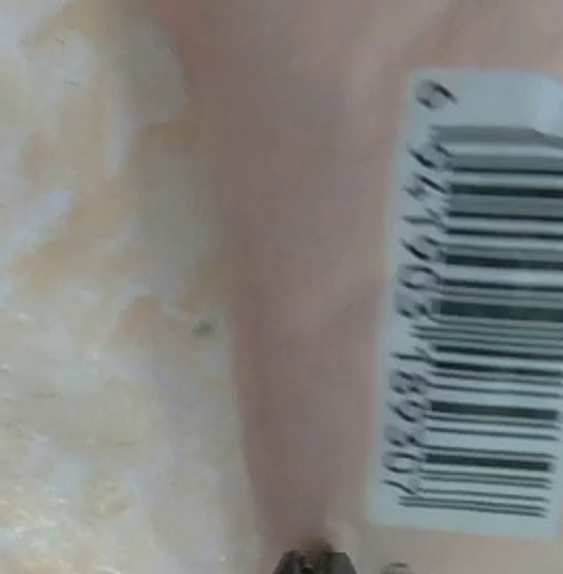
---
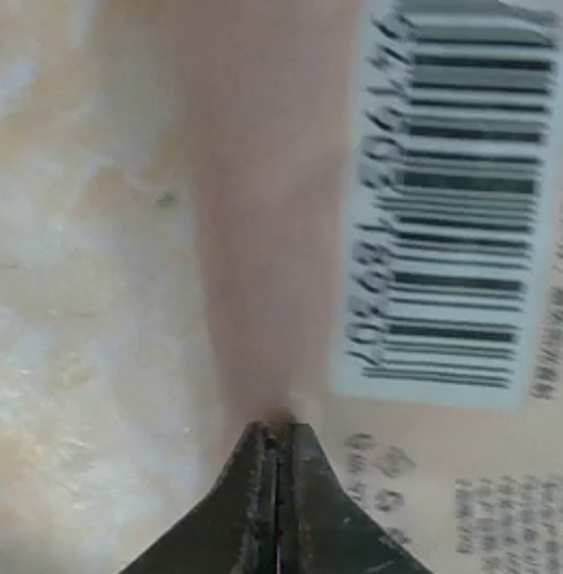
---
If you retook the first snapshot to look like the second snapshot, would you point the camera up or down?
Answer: Down.
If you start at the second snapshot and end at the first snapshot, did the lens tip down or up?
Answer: Up.
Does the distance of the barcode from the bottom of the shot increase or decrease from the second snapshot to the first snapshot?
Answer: Decrease.
